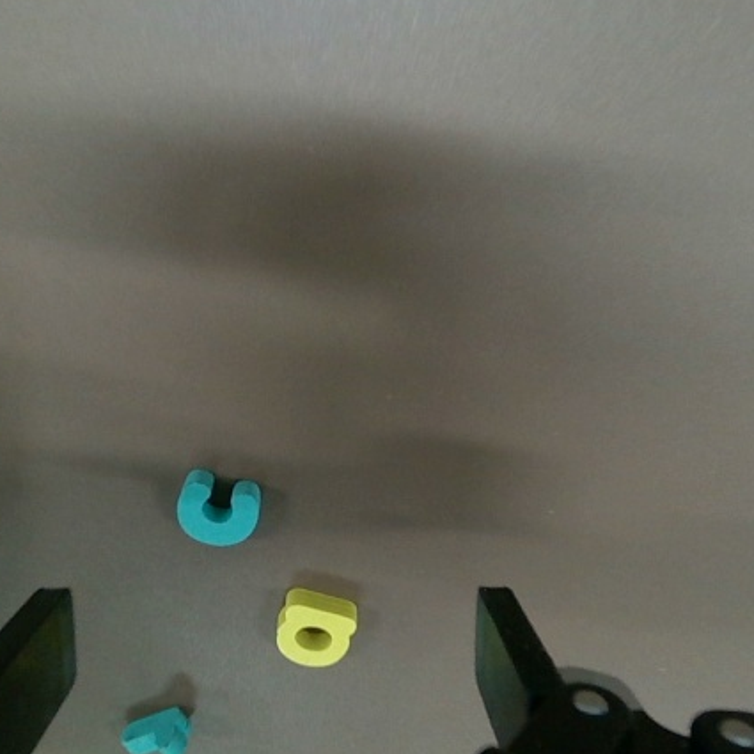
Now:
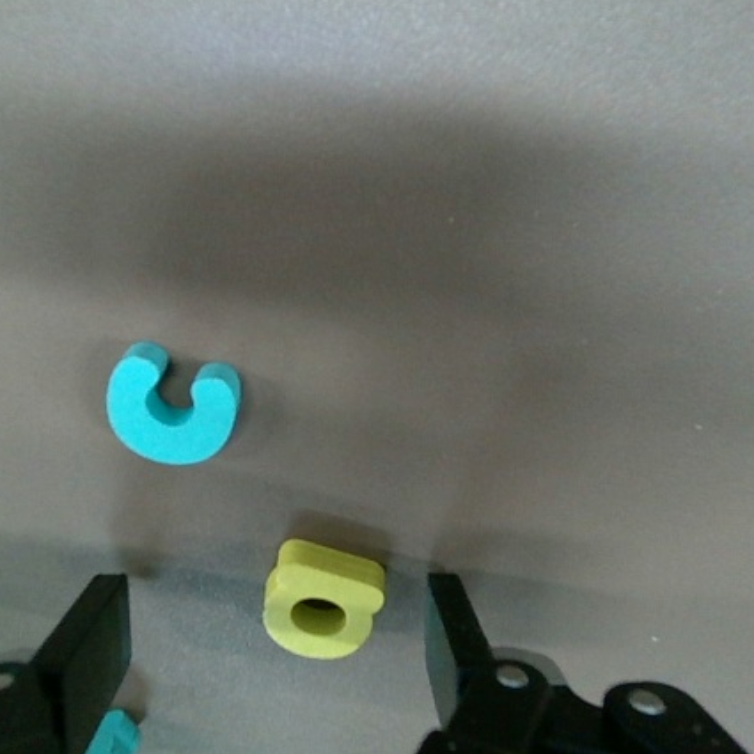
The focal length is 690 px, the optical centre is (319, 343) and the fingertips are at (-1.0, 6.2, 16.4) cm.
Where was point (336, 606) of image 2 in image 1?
[325, 631]
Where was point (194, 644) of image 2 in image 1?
[228, 660]
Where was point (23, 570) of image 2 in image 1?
[115, 613]
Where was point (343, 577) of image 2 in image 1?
[329, 612]
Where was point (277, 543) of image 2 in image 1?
[285, 590]
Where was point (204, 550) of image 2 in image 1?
[237, 596]
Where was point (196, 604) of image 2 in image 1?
[230, 632]
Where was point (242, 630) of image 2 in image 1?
[261, 649]
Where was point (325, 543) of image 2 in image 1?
[317, 590]
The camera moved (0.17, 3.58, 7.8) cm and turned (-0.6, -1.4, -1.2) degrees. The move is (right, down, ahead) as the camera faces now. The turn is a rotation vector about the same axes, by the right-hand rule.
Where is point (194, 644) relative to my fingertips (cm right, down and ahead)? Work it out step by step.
In image 1: (228, 660)
Lens distortion: small
Corrected for the turn = (228, 660) rotated by (0.6, 1.4, 1.2) degrees = (239, 649)
Shift in x = 239 - 194 = 45 px
Pixels from centre = 239 - 319 = -80 px
Depth = (focal length * move right - pixels from centre * move ahead) / shift = (690 * 0.17 - (-80) * 7.8) / 45 = (117.3 - (-624)) / 45 = 741.3 / 45 = 16.5 cm
Right of the camera = (x - centre x) * depth / focal length = (194 - 319) * 16.5 / 690 = -3.0 cm
Down from the camera = (y - centre y) * depth / focal length = (644 - 343) * 16.5 / 690 = 7.2 cm
From the fingertips = (right, down, depth) - fingertips = (-3.0, 7.2, 16.5) - (-1.0, 6.2, 16.4) = (-2.0, 1.0, 0.1) cm
If I closed now, would that point be between the fingertips? maybe
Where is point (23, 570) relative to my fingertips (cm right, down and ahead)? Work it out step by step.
In image 1: (115, 613)
Lens distortion: small
Corrected for the turn = (115, 613) rotated by (0.6, 1.4, 1.2) degrees = (129, 599)
Shift in x = 129 - 23 = 106 px
Pixels from centre = 129 - 319 = -190 px
Depth = (focal length * move right - pixels from centre * move ahead) / shift = (690 * 0.17 - (-190) * 7.8) / 106 = (117.3 - (-1482)) / 106 = 1599.3 / 106 = 15.1 cm
Right of the camera = (x - centre x) * depth / focal length = (23 - 319) * 15.1 / 690 = -6.5 cm
Down from the camera = (y - centre y) * depth / focal length = (570 - 343) * 15.1 / 690 = 5.0 cm
From the fingertips = (right, down, depth) - fingertips = (-6.5, 5.0, 15.1) - (-1.0, 6.2, 16.4) = (-5.5, -1.2, -1.3) cm
If I closed now, would that point be between the fingertips? no
